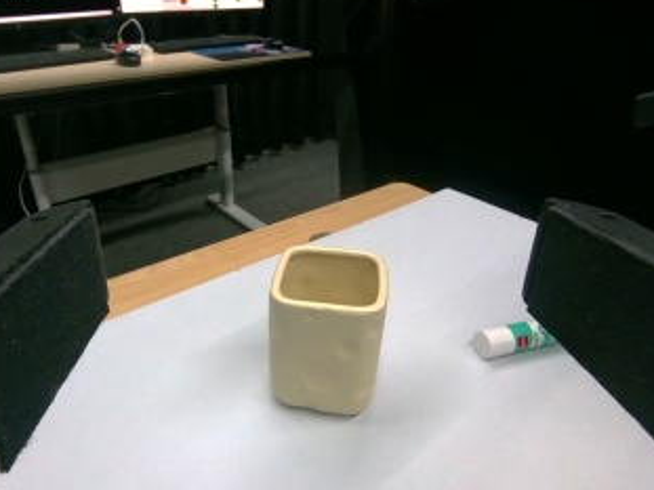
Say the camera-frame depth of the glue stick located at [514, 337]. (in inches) 16.0 inches
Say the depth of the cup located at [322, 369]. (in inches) 13.0 inches
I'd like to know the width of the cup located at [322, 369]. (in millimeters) 77 millimeters
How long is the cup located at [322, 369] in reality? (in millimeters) 124 millimeters
